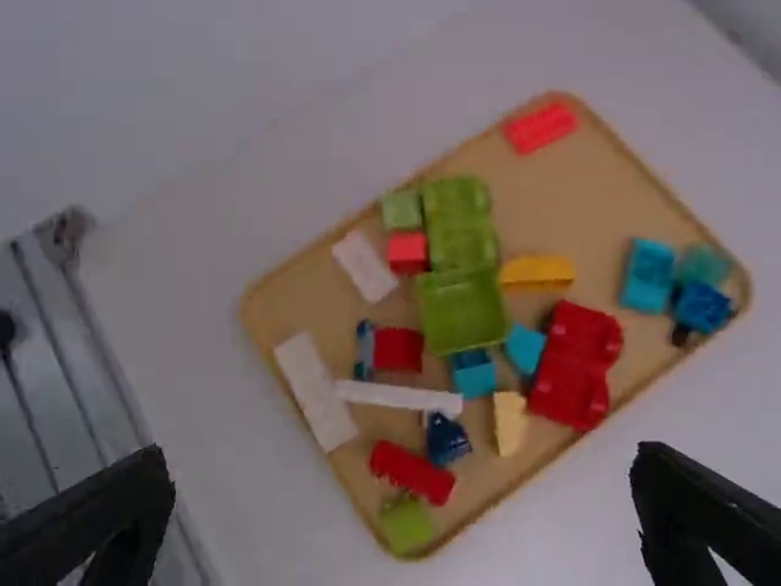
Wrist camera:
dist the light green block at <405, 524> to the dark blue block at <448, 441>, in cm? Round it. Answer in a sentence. A string stretched from the light green block at <405, 524> to the dark blue block at <448, 441> would measure 7 centimetres.
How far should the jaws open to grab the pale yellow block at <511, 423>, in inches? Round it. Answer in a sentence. Measured across, the pale yellow block at <511, 423> comes to 1 inch.
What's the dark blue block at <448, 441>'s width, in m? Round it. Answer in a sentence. A grasp on the dark blue block at <448, 441> requires a jaw opening of about 0.03 metres.
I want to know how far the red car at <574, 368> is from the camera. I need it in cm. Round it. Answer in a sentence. The depth of the red car at <574, 368> is 37 centimetres.
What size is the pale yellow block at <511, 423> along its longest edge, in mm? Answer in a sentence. Taking its longest dimension, the pale yellow block at <511, 423> measures about 45 millimetres.
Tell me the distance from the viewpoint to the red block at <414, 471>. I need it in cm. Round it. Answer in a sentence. The red block at <414, 471> is at a depth of 35 centimetres.
